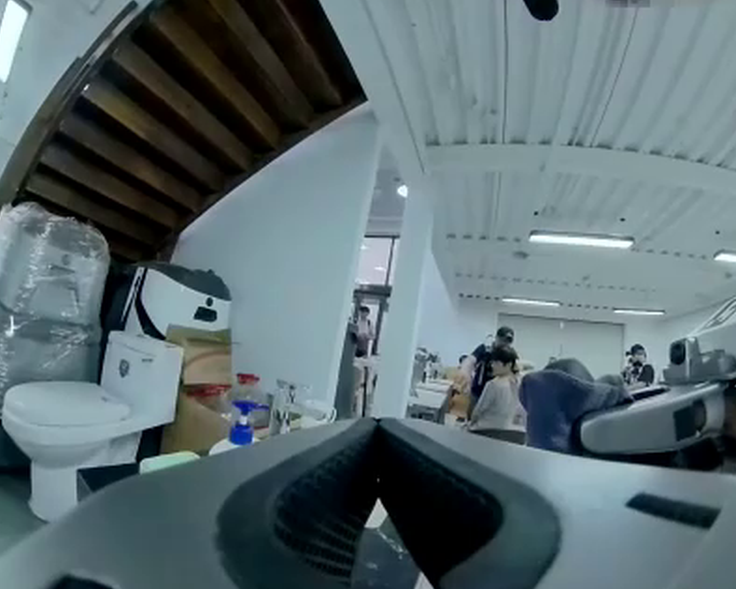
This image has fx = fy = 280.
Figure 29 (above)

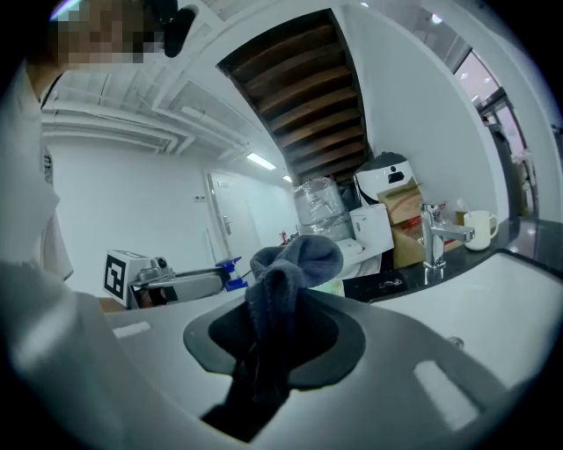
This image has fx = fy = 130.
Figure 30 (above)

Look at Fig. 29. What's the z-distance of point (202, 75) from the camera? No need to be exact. 119 cm.
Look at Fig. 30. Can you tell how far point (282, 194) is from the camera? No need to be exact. 499 cm.
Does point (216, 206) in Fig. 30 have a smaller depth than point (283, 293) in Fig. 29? No.
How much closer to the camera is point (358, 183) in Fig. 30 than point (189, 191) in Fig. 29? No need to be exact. 65 cm.
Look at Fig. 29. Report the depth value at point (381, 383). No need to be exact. 218 cm.
